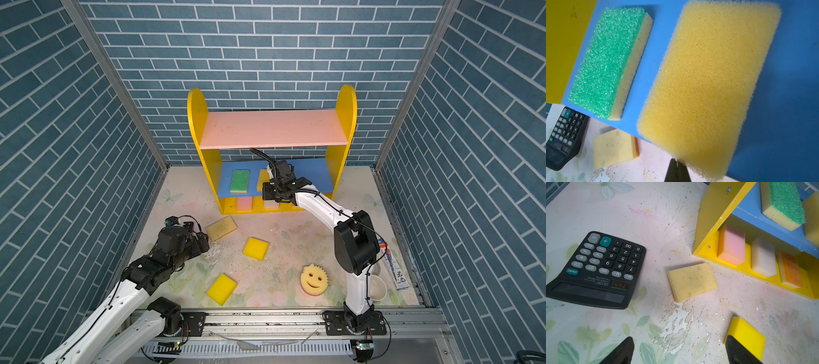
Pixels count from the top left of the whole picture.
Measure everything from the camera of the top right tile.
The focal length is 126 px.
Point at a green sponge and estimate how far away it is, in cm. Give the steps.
Pixel: (609, 62)
Edges: (592, 112), (629, 7)
Size in the image = sqrt((629 - 592)**2 + (112 - 7)**2) = 111 px
Real size ~ 11.6 cm
Distance = focal length * real size / size in the image = 126 * 11.6 / 111 = 13.2 cm
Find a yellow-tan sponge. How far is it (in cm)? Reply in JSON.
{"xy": [707, 83], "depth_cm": 8.8}
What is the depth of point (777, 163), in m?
0.084
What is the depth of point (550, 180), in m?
0.372
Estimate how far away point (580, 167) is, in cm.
34.0
